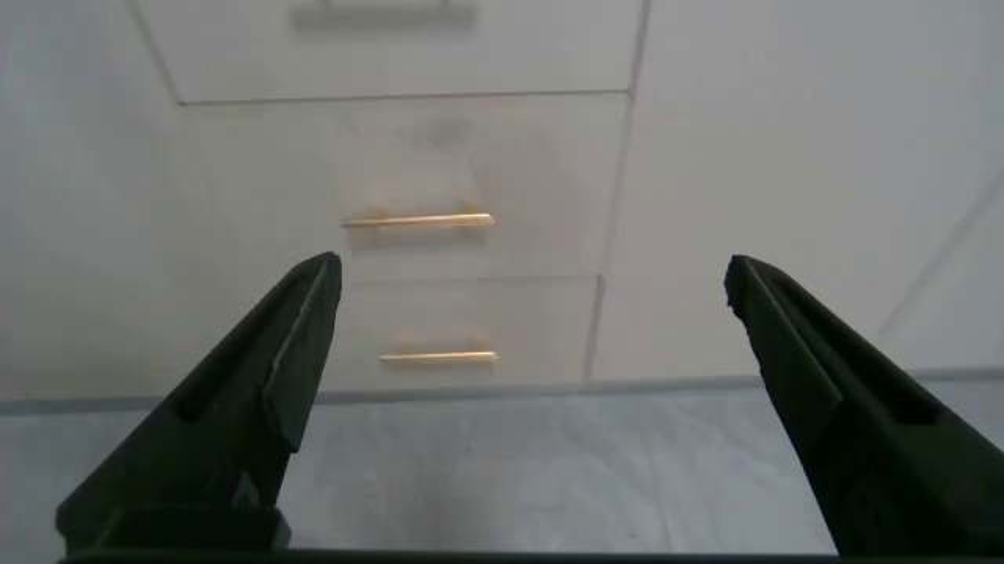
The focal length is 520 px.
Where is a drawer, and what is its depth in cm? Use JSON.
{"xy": [248, 49], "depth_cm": 40.4}
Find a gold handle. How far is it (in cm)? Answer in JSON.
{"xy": [476, 357], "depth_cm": 71.6}
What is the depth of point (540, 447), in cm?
73.6
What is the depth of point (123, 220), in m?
0.52
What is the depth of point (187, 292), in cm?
60.6
